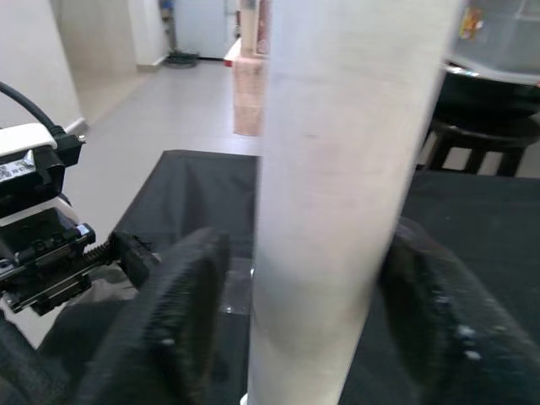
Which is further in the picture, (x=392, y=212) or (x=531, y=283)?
(x=531, y=283)

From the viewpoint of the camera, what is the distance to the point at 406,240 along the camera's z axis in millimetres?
80

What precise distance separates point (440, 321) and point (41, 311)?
0.740ft

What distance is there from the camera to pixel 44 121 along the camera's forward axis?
0.637 feet

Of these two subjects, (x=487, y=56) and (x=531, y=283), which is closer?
(x=531, y=283)

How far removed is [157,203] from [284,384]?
33.2 centimetres

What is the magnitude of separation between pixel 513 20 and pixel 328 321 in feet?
2.313

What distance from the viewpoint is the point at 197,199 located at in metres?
0.411

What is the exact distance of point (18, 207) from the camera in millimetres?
187

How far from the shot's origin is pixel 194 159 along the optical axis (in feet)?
1.579

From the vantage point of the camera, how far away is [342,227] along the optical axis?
0.229 ft

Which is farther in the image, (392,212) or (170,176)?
(170,176)

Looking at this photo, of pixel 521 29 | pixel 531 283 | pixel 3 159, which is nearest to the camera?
pixel 3 159

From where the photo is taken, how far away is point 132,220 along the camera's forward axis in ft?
1.203

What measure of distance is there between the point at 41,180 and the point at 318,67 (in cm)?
17.9

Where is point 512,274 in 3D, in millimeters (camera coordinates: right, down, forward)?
(263, 84, 367)

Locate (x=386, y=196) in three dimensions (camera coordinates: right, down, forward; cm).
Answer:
(2.4, 0.0, 7.0)

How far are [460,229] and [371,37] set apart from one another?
1.422 ft

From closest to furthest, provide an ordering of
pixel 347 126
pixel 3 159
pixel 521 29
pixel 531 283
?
pixel 347 126 → pixel 3 159 → pixel 531 283 → pixel 521 29

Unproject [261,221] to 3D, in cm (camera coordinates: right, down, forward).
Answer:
(-0.2, 0.6, 8.1)

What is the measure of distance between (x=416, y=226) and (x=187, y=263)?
58mm

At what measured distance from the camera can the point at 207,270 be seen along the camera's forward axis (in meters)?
0.086

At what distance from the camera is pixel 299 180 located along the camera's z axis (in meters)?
0.068
